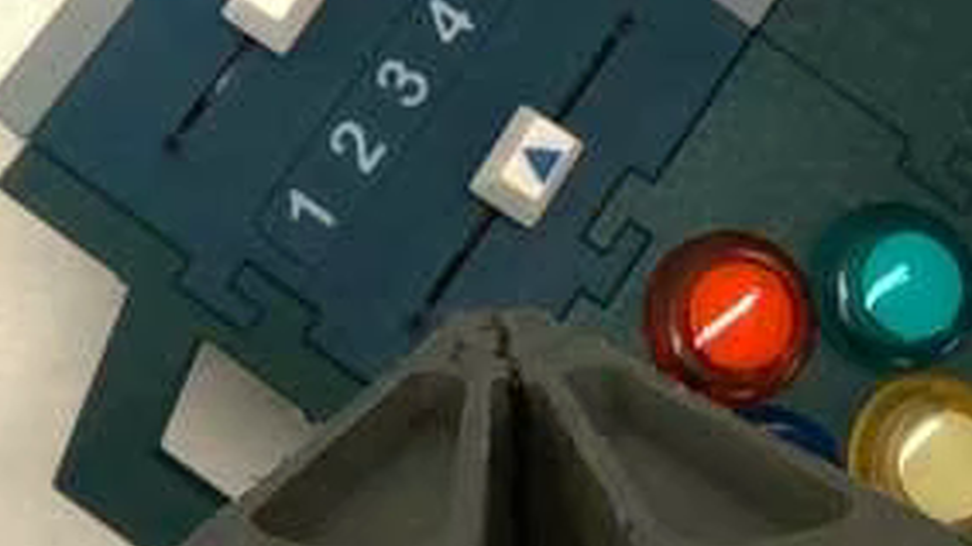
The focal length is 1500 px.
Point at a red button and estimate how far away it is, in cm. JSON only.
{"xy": [726, 310], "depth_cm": 27.6}
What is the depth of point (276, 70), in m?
0.28
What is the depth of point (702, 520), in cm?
9.2
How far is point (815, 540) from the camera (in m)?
0.09
